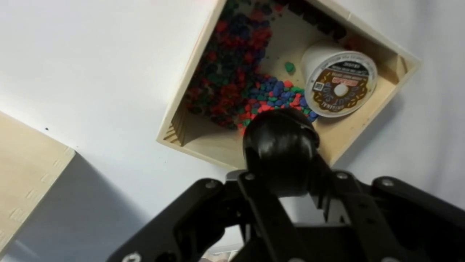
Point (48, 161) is 1.1 in above the tabletop.
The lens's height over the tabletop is 8.8 in.
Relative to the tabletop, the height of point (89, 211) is 0.0 in.
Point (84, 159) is 0.0 in above the tabletop.
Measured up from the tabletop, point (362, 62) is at 2.1 in.
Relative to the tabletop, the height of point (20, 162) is 1.7 in.
